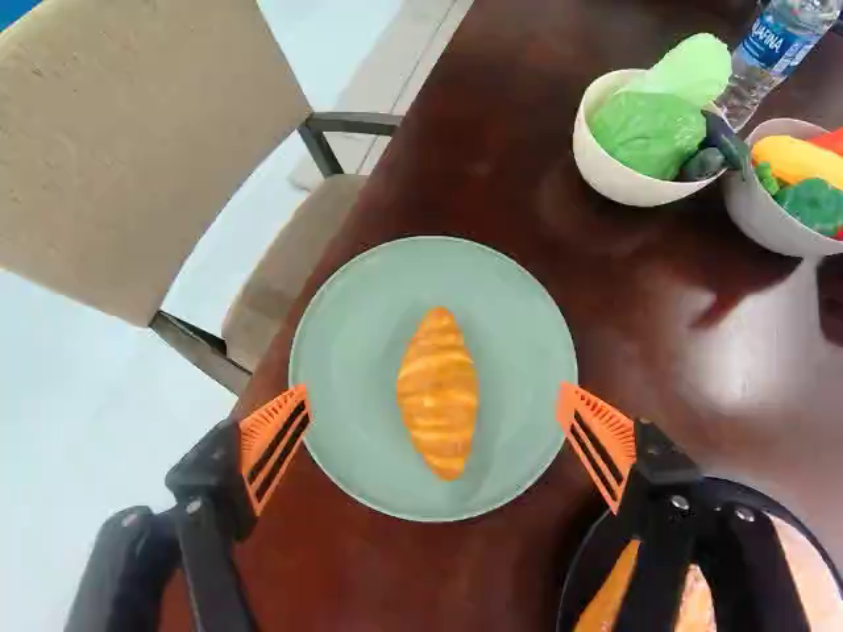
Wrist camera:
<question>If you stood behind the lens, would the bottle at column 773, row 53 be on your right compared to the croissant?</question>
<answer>Yes</answer>
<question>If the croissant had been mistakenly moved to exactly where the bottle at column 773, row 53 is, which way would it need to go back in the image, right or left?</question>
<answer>Left</answer>
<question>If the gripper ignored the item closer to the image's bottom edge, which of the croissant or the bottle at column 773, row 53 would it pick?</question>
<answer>The bottle</answer>
